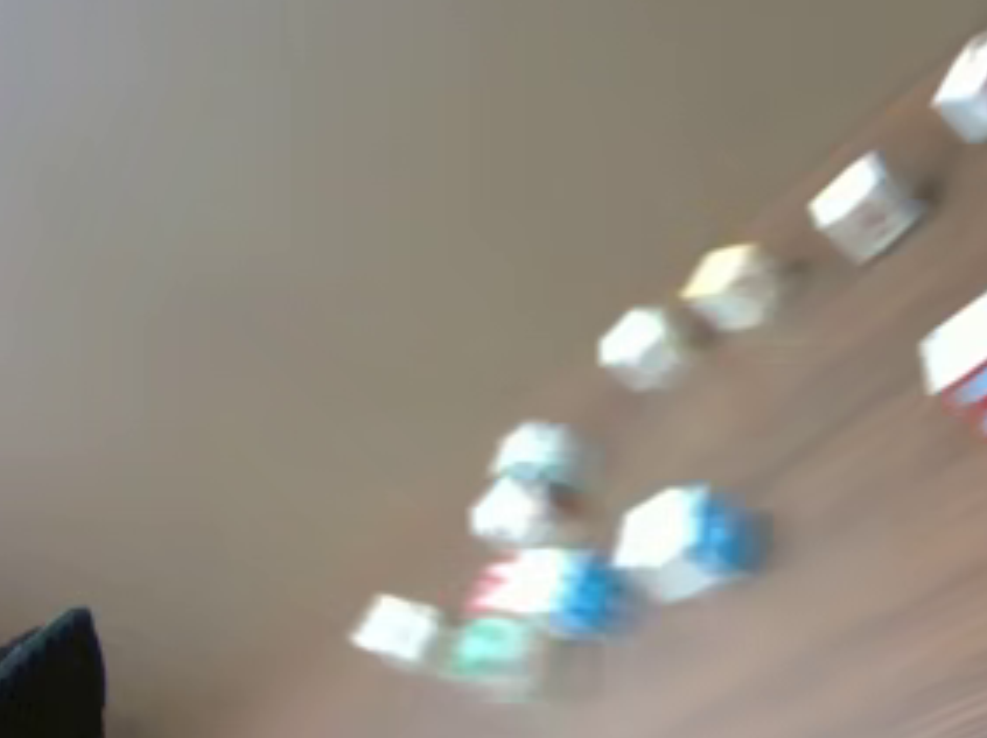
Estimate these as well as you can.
The cube at (687, 547) width? Tell me briefly.

From the image, the width of the cube at (687, 547) is estimated at 55 mm.

